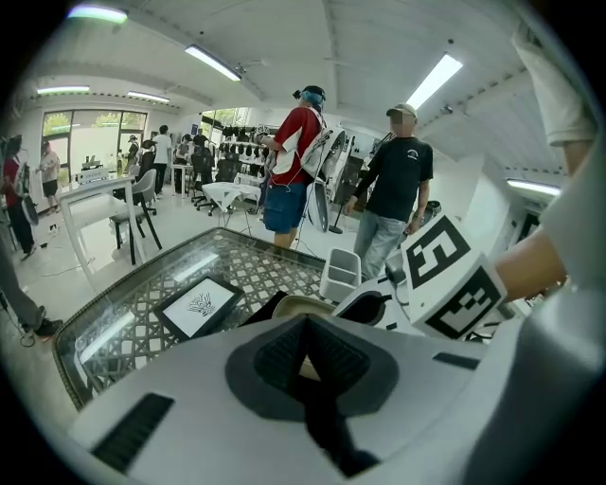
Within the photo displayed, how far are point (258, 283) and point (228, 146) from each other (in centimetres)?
392.8

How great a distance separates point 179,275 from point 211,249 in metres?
0.137

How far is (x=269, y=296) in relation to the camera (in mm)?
322

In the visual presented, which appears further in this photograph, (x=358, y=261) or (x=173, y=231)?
(x=173, y=231)

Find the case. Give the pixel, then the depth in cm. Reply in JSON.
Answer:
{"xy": [292, 306], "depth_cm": 25.9}

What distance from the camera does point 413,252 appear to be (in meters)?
0.115

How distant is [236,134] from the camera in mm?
2732

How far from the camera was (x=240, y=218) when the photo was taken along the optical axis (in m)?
2.397

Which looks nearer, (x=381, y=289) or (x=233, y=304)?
(x=381, y=289)

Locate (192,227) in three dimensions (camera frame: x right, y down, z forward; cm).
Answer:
(-157.4, -22.4, 174.4)

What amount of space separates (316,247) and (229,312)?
195.2cm

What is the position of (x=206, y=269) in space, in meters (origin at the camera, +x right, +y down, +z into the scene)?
(-0.253, 0.069, 0.333)

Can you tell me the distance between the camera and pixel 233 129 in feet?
8.749

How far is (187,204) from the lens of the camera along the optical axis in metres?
2.460

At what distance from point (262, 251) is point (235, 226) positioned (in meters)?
1.838

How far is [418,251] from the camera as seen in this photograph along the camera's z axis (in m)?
0.109

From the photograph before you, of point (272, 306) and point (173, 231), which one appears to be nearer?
point (272, 306)

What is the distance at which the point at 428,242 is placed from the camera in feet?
0.331
